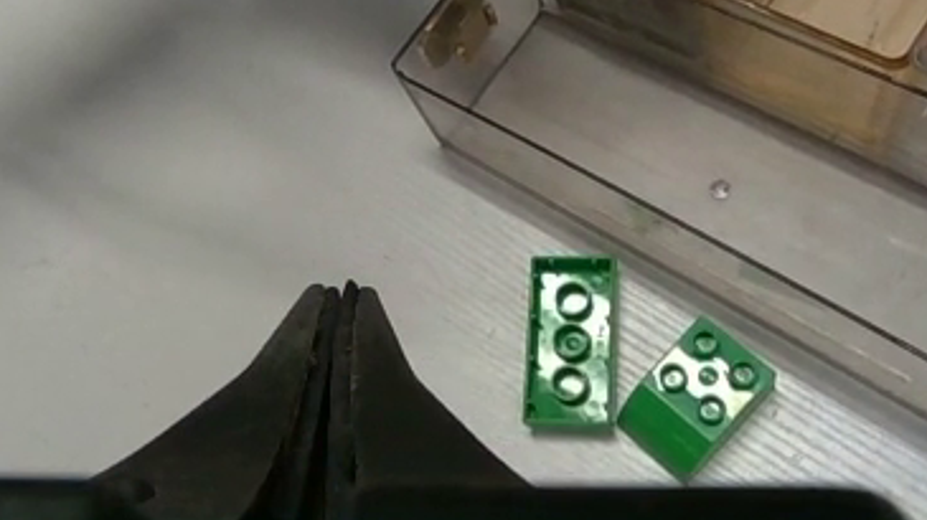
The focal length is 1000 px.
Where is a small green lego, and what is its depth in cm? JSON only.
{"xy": [707, 384], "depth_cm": 33.6}
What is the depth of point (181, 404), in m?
0.420
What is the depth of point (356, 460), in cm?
8.4
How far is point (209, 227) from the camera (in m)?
0.450
